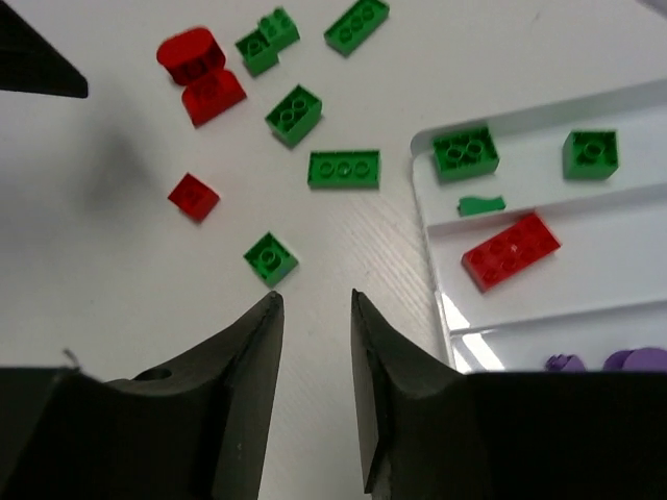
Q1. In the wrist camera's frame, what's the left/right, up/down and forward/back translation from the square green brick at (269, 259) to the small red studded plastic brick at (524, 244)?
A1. 19.7 centimeters to the right, 1.2 centimeters up and 4.8 centimeters back

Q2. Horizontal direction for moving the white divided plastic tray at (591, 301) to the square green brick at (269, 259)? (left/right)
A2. Left

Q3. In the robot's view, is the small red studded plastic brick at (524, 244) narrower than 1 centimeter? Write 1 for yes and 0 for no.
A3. 0

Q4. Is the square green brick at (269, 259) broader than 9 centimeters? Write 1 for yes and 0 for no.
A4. 0

